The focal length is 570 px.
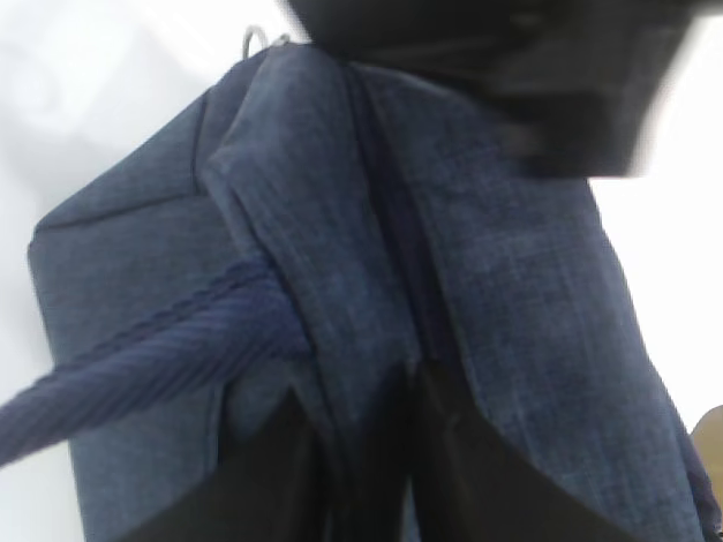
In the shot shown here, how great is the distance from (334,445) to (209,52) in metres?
0.222

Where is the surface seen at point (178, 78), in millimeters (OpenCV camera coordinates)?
(-83, -87, 257)

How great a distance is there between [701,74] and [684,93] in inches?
1.20

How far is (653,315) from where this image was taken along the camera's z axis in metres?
0.383

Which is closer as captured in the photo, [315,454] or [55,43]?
[315,454]

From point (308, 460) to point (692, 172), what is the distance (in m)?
0.427

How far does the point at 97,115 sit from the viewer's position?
0.241 meters

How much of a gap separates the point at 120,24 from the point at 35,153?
6.8cm

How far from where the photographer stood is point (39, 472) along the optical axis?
0.224 metres

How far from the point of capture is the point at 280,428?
0.292 ft

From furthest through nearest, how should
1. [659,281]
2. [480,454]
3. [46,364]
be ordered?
1. [659,281]
2. [46,364]
3. [480,454]

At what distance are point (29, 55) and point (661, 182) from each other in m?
0.385

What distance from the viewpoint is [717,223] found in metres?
0.422

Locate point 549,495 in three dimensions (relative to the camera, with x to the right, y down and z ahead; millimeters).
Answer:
(24, 28, 73)

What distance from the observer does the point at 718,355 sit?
410 mm

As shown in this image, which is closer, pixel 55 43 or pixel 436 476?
pixel 436 476

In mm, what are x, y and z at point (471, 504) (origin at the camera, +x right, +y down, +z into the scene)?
(13, 28, 70)

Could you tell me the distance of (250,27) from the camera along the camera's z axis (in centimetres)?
27.4

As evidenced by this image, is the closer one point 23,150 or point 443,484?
point 443,484

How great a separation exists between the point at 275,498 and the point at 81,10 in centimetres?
24.5

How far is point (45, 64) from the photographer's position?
0.771 ft

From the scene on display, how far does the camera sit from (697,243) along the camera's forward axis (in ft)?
1.343

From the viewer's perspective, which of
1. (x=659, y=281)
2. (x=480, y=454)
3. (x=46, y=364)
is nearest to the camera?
(x=480, y=454)
